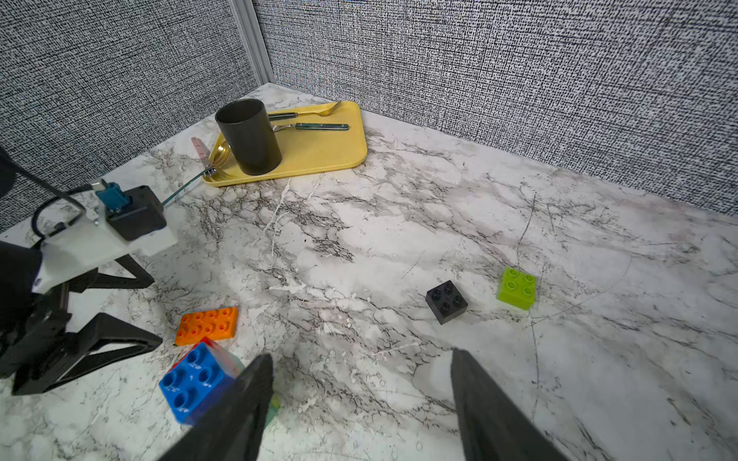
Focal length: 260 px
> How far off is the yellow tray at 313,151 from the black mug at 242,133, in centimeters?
The Euclidean distance from the black mug at 242,133 to the yellow tray at 313,151 measures 13.5 cm.
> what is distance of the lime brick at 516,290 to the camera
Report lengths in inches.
The depth of the lime brick at 516,290 is 11.1 in.
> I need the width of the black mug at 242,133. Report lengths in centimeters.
The width of the black mug at 242,133 is 7.5 cm.
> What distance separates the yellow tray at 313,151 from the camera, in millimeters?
The distance between the lens and the yellow tray at 313,151 is 511 mm.
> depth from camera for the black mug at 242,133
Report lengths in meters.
The camera is separated from the black mug at 242,133 by 0.419 m.
